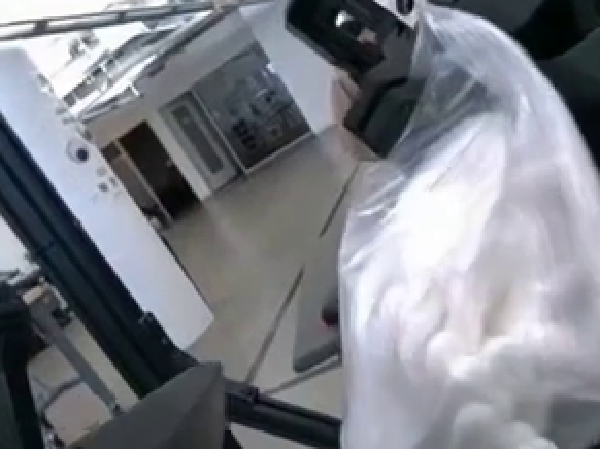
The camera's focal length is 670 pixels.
Could you work out the distance between the point at x=252, y=75 and the point at x=275, y=176? Measure in m.
=> Approx. 0.90 meters.
Find out if the point at x=275, y=176 is farther than 2.7 meters from the camera
Return a boolean.
=> True
From the camera, how far is the point at x=184, y=38? Measure in m.
=> Approx. 5.73 meters.
is the camera less than 8.9 meters away from the point at x=225, y=328
Return a boolean.
=> True
